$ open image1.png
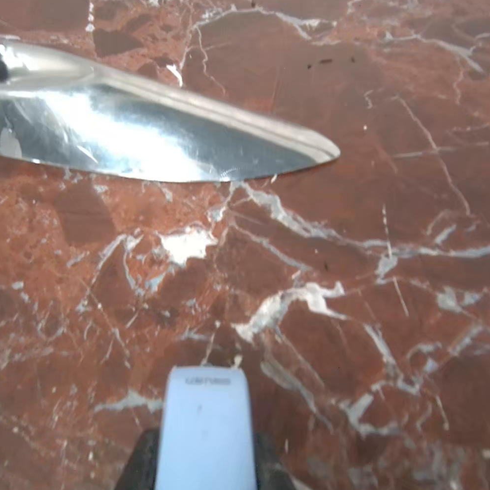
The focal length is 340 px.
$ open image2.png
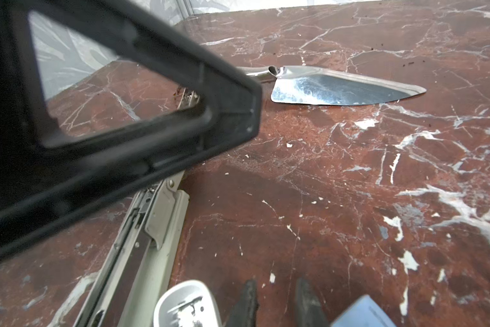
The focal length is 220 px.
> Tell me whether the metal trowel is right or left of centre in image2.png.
right
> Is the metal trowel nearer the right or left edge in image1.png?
left
